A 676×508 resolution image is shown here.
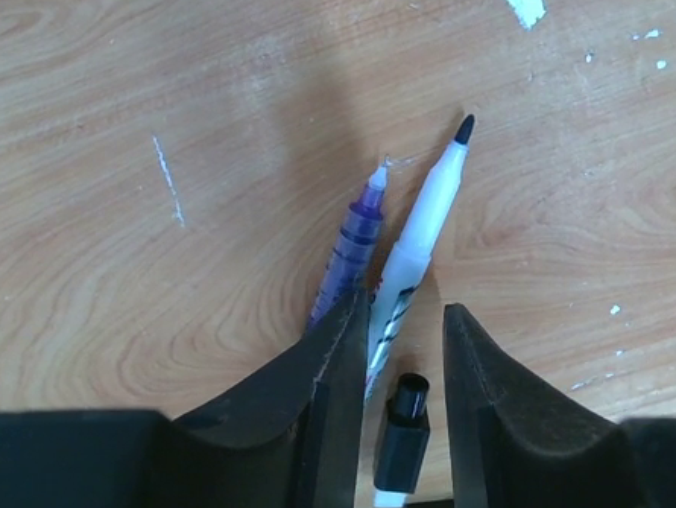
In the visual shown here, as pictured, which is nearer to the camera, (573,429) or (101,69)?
(573,429)

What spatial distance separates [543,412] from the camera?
7.6 centimetres

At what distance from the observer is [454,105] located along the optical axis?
0.139m

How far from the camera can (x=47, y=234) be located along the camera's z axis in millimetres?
156

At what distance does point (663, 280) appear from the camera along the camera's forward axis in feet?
0.508

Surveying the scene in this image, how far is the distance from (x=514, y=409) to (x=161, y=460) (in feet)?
0.170

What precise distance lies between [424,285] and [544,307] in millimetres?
34

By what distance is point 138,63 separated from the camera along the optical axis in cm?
13.9

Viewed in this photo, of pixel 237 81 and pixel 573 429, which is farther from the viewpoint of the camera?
pixel 237 81

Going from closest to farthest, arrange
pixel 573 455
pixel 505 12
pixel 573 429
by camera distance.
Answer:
pixel 573 455, pixel 573 429, pixel 505 12

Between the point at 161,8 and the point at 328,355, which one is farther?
the point at 161,8

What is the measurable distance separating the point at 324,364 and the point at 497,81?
8.0 cm

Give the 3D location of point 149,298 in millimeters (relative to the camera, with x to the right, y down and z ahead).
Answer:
(-49, 12, 162)

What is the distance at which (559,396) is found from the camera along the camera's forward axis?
0.275 ft

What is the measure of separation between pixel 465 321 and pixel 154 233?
0.269 feet

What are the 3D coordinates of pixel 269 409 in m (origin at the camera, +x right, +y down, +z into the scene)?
(-0.009, 0.021, 0.082)

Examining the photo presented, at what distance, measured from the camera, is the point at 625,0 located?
0.128m

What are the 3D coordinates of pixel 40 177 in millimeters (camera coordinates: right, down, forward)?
(-71, -19, 150)

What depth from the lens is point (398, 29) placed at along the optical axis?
0.133 m

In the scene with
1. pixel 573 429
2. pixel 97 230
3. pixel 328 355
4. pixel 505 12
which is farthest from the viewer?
pixel 97 230

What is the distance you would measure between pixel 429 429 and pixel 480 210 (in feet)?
0.200

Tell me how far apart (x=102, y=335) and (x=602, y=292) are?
136 mm

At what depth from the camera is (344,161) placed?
0.146 metres
